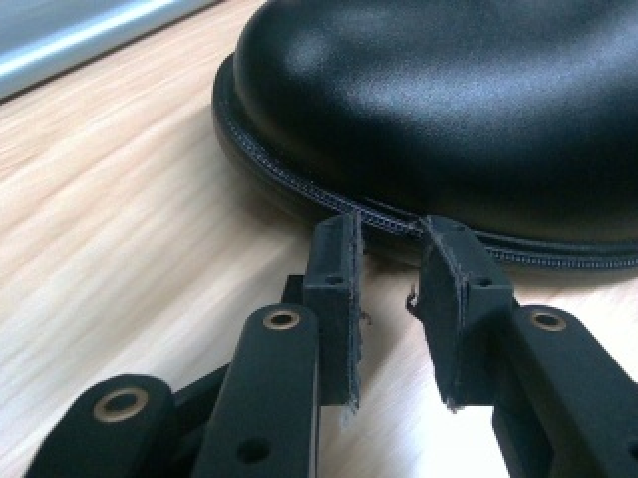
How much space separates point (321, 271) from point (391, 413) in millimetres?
53

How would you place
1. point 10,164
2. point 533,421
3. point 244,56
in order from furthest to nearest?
point 10,164, point 244,56, point 533,421

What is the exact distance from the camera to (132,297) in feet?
0.37

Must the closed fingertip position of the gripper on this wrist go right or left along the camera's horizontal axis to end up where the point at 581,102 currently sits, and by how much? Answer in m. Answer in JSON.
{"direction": "right", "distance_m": 0.045}

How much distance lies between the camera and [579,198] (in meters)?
0.11

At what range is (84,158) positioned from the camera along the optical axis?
130 mm

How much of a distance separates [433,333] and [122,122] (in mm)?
112

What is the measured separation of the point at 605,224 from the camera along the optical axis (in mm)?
108

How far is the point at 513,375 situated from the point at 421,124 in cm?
5.0

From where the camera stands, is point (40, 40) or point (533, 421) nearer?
point (533, 421)

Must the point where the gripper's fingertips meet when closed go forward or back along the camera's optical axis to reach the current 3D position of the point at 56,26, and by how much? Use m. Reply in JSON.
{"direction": "forward", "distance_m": 0.033}

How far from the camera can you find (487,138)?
8.7 cm

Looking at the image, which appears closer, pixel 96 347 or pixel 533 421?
pixel 533 421

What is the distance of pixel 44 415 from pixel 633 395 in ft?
0.37

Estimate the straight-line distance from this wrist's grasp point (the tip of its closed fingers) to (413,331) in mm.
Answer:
21

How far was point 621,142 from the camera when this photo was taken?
0.10 meters

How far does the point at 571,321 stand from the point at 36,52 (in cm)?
16.4

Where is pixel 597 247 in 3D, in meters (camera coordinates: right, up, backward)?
(0.069, -0.002, -0.102)

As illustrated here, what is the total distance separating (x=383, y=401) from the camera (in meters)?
0.11

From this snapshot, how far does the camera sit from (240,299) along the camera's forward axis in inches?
4.60

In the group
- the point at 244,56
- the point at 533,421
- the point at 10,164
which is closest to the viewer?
the point at 533,421

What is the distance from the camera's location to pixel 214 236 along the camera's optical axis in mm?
124

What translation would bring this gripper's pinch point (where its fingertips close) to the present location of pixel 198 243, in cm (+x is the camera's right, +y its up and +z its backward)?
(-5.1, 0.6, -1.0)

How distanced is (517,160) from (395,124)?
0.109 ft

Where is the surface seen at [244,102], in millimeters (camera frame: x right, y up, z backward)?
(-17, 31, -100)

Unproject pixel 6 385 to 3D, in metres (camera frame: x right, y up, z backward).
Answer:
(-0.070, -0.033, -0.102)

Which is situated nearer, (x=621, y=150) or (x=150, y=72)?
(x=621, y=150)
